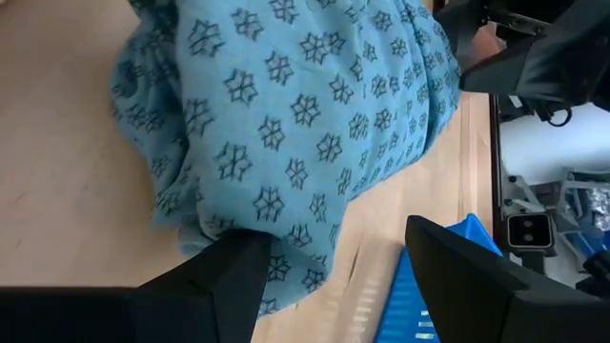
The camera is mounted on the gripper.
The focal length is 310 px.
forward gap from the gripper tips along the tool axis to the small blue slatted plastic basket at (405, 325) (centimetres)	9.4
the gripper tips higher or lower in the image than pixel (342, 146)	lower
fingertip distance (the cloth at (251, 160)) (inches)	1.6
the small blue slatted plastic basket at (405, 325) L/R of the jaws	right
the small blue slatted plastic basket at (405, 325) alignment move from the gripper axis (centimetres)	right 6.8 / down 14.3
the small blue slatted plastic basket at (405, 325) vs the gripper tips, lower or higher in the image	lower
